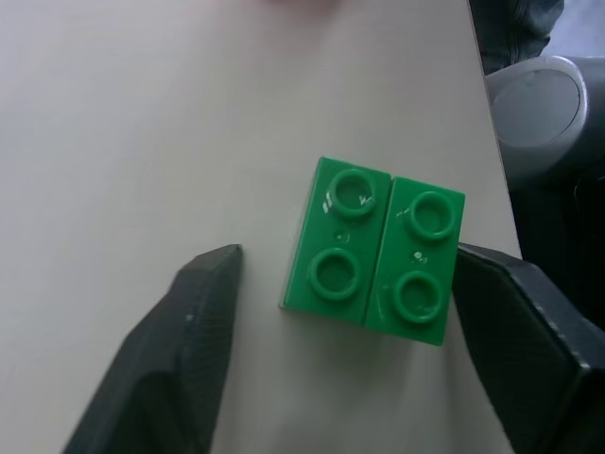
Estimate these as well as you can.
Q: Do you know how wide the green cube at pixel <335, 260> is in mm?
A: Around 18 millimetres across.
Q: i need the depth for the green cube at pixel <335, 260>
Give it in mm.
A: 85 millimetres or so.
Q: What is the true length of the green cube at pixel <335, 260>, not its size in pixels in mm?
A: Approximately 35 millimetres.
